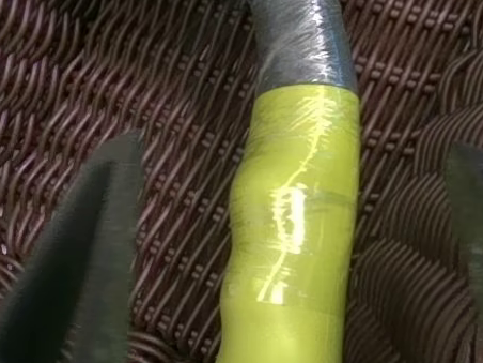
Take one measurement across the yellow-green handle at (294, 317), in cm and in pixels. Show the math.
Actual span ≈ 2.6 cm
Edges: (222, 311), (342, 322)
Span in the image = √((342 - 222)² + (322 - 311)²) = 121 px
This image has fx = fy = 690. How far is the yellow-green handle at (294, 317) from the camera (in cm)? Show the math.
Distance = focal length · actual span / span in the image = 690 · 2.6 / 121 = 14.8 cm
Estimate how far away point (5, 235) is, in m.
0.25
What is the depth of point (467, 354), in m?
0.13
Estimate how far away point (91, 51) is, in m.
0.25
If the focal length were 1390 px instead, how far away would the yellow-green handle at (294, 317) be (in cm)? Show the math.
Distance = focal length · actual span / span in the image = 1390 · 2.6 / 121 = 29.9 cm
